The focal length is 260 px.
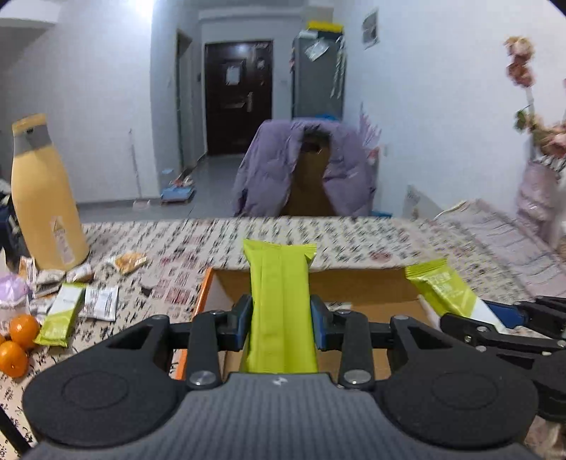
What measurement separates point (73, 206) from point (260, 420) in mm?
556

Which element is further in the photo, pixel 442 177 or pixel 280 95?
pixel 280 95

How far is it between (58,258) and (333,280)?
496 mm

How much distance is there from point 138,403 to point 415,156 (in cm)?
163.0

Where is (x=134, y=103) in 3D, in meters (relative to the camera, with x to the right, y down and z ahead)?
(-1.425, -1.284, 2.048)

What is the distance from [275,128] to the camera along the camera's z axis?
1.06m

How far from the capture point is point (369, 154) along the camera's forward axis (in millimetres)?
1924

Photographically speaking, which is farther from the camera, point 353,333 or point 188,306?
point 188,306

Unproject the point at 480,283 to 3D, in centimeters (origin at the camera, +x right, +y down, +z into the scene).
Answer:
(37.6, 9.0, 38.9)

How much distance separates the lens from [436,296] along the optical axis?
0.19m

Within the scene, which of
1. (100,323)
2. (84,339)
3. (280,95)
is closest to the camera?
(84,339)

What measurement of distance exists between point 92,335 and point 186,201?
2523 millimetres

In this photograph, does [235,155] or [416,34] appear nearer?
[416,34]

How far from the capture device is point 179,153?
3.14 m

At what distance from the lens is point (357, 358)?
0.07m

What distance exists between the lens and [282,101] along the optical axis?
412.8 cm

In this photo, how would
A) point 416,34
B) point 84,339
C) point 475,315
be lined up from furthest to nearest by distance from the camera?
1. point 416,34
2. point 84,339
3. point 475,315

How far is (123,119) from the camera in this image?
6.892 ft

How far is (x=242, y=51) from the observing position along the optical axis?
142.61 inches

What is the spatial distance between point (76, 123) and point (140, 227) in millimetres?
2627

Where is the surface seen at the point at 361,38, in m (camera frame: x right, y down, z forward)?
(0.733, -1.800, 1.827)

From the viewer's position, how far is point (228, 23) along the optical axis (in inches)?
129.35

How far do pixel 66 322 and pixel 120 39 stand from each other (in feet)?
9.16
